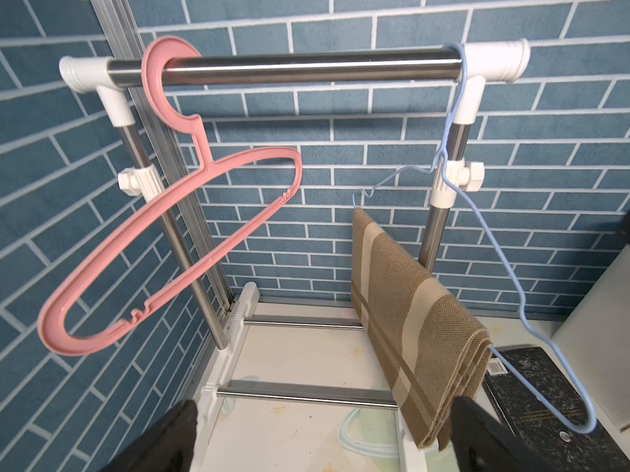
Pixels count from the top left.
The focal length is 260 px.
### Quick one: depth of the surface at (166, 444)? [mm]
76 mm from the camera.

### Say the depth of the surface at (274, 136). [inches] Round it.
Approximately 20 in.

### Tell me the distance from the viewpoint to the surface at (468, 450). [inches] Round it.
Roughly 3 in from the viewpoint.

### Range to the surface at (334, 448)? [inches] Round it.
Somewhere near 17 in.

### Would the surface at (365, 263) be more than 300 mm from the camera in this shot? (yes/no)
yes

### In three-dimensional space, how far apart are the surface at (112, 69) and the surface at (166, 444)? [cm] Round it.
33 cm or so.

